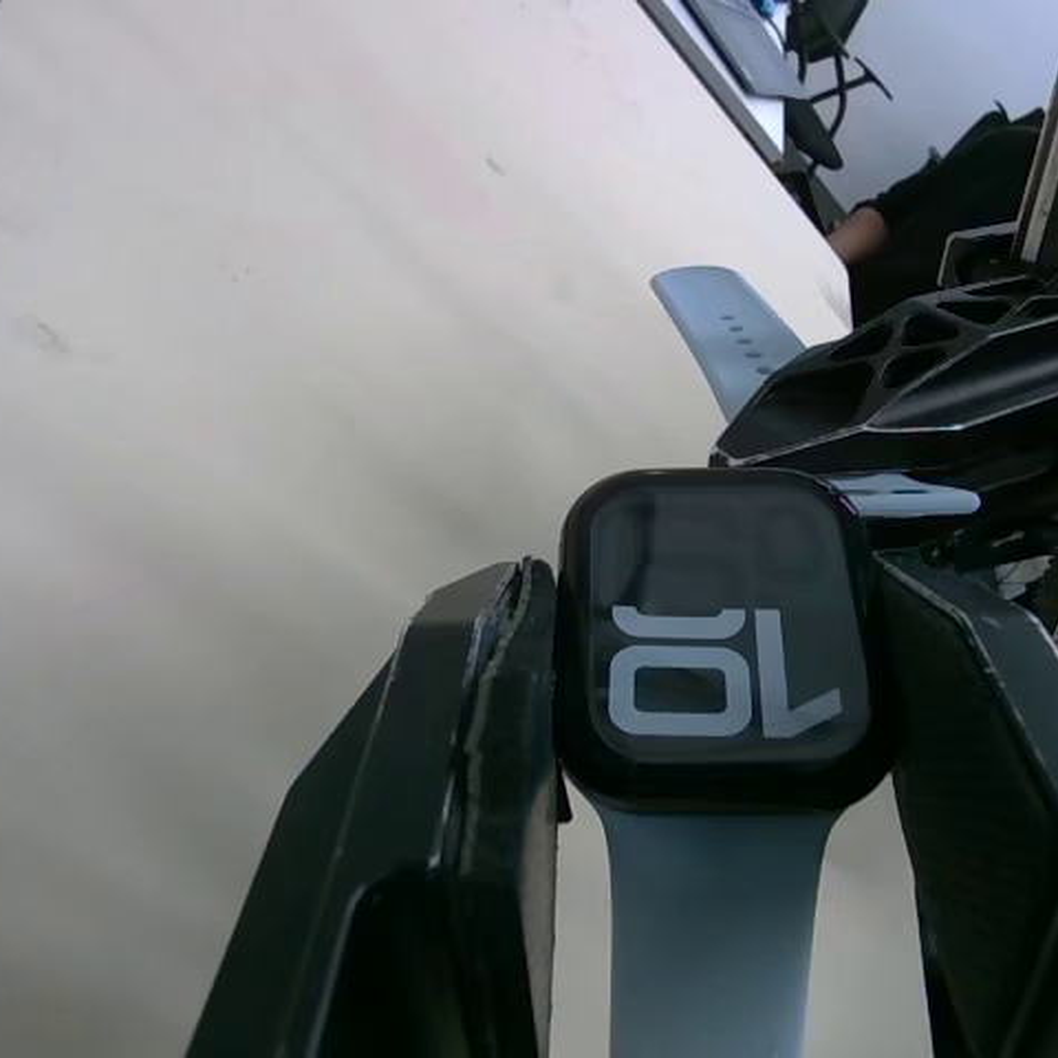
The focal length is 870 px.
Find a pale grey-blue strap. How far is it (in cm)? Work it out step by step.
Pixel: (713, 891)
Endpoints: (613, 931), (811, 939)
Apparent span = sqrt((811 - 613)^2 + (939 - 931)^2) = 198 px
Physical span ≈ 2.0 cm
Distance = focal length * physical span / apparent span = 870 * 2.0 / 198 = 8.8 cm
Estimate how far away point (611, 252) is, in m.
0.317
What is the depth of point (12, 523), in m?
0.127
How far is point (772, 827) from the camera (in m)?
0.085
